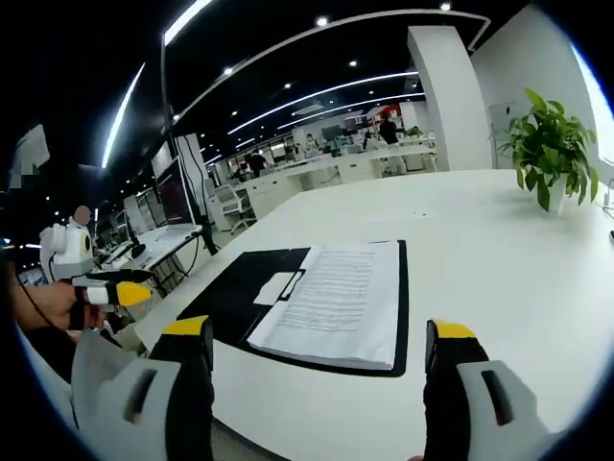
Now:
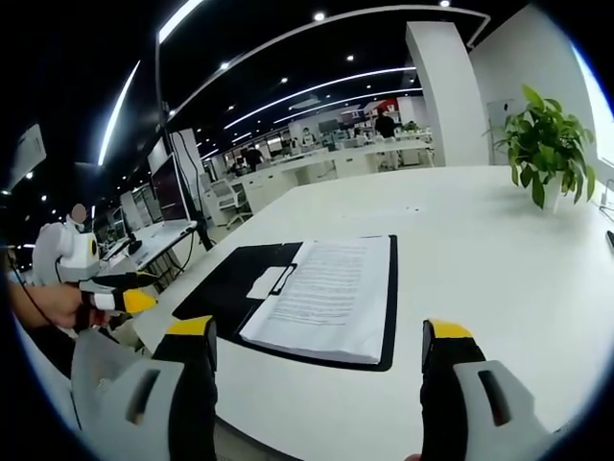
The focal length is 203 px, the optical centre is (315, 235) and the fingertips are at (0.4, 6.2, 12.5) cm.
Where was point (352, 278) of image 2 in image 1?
[362, 283]
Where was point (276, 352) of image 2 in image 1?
[286, 360]
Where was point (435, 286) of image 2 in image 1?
[444, 290]
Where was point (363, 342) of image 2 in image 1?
[376, 348]
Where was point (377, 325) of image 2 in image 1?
[389, 330]
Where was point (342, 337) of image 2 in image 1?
[354, 343]
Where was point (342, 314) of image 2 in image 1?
[353, 320]
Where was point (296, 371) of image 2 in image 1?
[307, 378]
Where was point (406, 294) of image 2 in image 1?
[417, 299]
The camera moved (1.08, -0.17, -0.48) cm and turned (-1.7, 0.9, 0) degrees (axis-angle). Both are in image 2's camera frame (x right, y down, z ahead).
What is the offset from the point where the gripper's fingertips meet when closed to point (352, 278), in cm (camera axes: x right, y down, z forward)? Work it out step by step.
In image 1: (362, 283)
Lens distortion: small
With the camera's turn undone = (362, 283) rotated by (1.7, -0.9, 0) degrees = (358, 277)
Disparity in x = 358 - 352 = 6 px, too small to triangulate
Depth by eye: about 34.7 cm
Right of the camera: about 6.6 cm
Down from the camera: about 7.6 cm
From the fingertips = (right, down, depth) - fingertips = (6.6, 7.6, 34.7) - (0.4, 6.2, 12.5) = (6.2, 1.4, 22.2) cm
Between the fingers? no
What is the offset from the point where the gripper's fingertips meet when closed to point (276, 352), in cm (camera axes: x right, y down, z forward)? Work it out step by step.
In image 1: (286, 360)
Lens distortion: too large to triangulate
Depth by eye: about 25.2 cm
Right of the camera: about -5.5 cm
Down from the camera: about 16.9 cm
From the fingertips = (right, down, depth) - fingertips = (-5.5, 16.9, 25.2) - (0.4, 6.2, 12.5) = (-5.9, 10.7, 12.7) cm
Between the fingers? no
